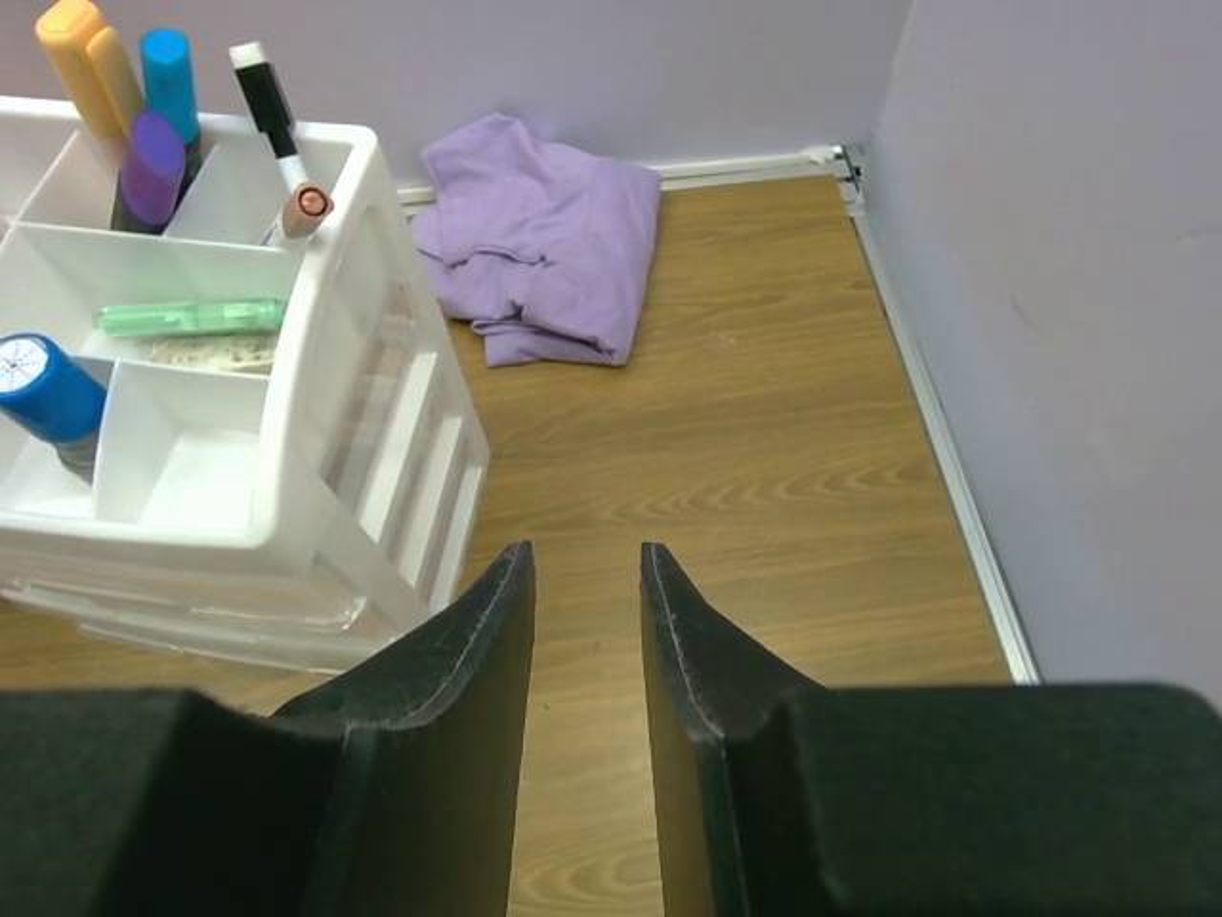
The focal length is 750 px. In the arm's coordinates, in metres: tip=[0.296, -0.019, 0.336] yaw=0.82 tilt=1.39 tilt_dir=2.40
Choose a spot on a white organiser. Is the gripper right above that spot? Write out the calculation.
White organiser: at (382, 476)
Spot straight below the gripper: (626, 775)
Offset right in the picture ≈ -0.111 m
Offset up in the picture ≈ 0.115 m
Picture right, in the arm's axes = (cos(yaw), sin(yaw)) = (cos(0.82), sin(0.82)) = (0.682, 0.731)
Picture up, in the arm's axes = (-sin(yaw), cos(yaw)) = (-0.731, 0.682)
Move = offset right × picture right + offset up × picture up = -0.111 × (0.682, 0.731) + 0.115 × (-0.731, 0.682) = (-0.160, -0.003) m
Target = tip + move = (0.296, -0.019) + (-0.160, -0.003) = (0.136, -0.022) m
Length of the move = √((-0.160)² + (-0.003)²) = 0.160 m
Lined up (within 0.02 m)? 0.160 ≥ 0.02, so no
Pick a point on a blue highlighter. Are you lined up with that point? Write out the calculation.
Blue highlighter: at (168, 69)
Spot straight below the gripper: (626, 775)
Offset right in the picture ≈ -0.153 m
Offset up in the picture ≈ 0.196 m
Picture right, in the arm's axes = (cos(yaw), sin(yaw)) = (cos(0.82), sin(0.82)) = (0.682, 0.731)
Picture up, in the arm's axes = (-sin(yaw), cos(yaw)) = (-0.731, 0.682)
Move = offset right × picture right + offset up × picture up = -0.153 × (0.682, 0.731) + 0.196 × (-0.731, 0.682) = (-0.248, 0.022) m
Target = tip + move = (0.296, -0.019) + (-0.248, 0.022) = (0.048, 0.003) m
Length of the move = √((-0.248)² + 0.022²) = 0.249 m
Lined up (within 0.02 m)? 0.249 ≥ 0.02, so no
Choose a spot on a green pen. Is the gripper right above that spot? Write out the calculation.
Green pen: at (191, 318)
Spot straight below the gripper: (626, 775)
Offset right in the picture ≈ -0.166 m
Offset up in the picture ≈ 0.142 m
Picture right, in the arm's axes = (cos(yaw), sin(yaw)) = (cos(0.82), sin(0.82)) = (0.682, 0.731)
Picture up, in the arm's axes = (-sin(yaw), cos(yaw)) = (-0.731, 0.682)
Move = offset right × picture right + offset up × picture up = -0.166 × (0.682, 0.731) + 0.142 × (-0.731, 0.682) = (-0.217, -0.025) m
Target = tip + move = (0.296, -0.019) + (-0.217, -0.025) = (0.079, -0.044) m
Length of the move = √((-0.217)² + (-0.025)²) = 0.218 m
Lined up (within 0.02 m)? 0.218 ≥ 0.02, so no
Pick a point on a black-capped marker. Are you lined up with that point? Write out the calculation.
Black-capped marker: at (270, 115)
Spot straight below the gripper: (626, 775)
Offset right in the picture ≈ -0.129 m
Offset up in the picture ≈ 0.204 m
Picture right, in the arm's axes = (cos(yaw), sin(yaw)) = (cos(0.82), sin(0.82)) = (0.682, 0.731)
Picture up, in the arm's axes = (-sin(yaw), cos(yaw)) = (-0.731, 0.682)
Move = offset right × picture right + offset up × picture up = -0.129 × (0.682, 0.731) + 0.204 × (-0.731, 0.682) = (-0.237, 0.045) m
Target = tip + move = (0.296, -0.019) + (-0.237, 0.045) = (0.059, 0.026) m
Length of the move = √((-0.237)² + 0.045²) = 0.241 m
Lined up (within 0.02 m)? 0.241 ≥ 0.02, so no
